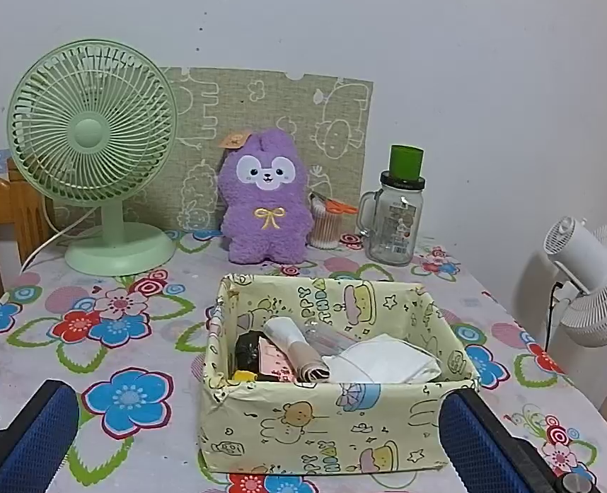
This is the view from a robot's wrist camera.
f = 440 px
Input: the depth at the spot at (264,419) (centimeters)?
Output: 26.6
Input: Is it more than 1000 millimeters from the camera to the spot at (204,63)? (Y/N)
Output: N
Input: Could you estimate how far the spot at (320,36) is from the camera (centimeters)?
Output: 66.9
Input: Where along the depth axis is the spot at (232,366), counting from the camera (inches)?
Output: 14.6
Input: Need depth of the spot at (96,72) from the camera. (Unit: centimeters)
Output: 42.6
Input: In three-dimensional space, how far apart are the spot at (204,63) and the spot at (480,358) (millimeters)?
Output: 593
